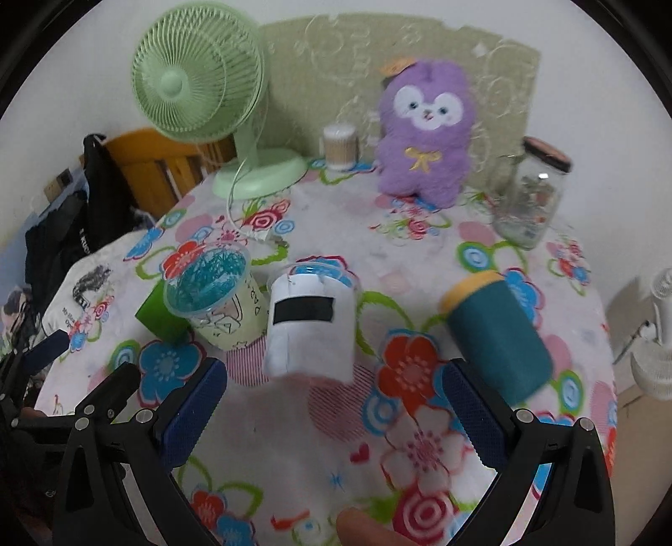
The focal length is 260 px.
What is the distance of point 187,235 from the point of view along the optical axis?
32.9 centimetres

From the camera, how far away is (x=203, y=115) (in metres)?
0.240

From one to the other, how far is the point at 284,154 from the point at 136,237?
1.473 feet

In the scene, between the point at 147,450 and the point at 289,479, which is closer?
the point at 147,450

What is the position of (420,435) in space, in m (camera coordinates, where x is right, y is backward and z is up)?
(0.066, -0.165, -0.113)

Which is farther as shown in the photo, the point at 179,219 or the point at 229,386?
the point at 179,219

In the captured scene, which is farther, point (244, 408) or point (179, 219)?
point (179, 219)

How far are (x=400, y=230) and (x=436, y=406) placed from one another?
0.692ft

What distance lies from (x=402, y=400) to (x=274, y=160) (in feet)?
1.379

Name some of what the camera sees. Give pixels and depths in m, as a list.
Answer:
- flowered counter (293, 440): 0.168 m
- white cup (308, 325): 0.160 m

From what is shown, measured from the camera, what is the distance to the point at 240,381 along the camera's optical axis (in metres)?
0.199

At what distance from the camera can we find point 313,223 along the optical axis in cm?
32.4

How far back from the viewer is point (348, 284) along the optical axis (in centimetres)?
26.0

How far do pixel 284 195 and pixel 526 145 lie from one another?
13.65 inches

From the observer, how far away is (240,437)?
0.554 ft

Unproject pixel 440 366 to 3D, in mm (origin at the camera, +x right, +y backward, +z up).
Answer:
(90, -199, -68)

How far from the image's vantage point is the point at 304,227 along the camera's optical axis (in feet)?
1.052

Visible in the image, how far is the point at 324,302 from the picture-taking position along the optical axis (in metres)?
0.169
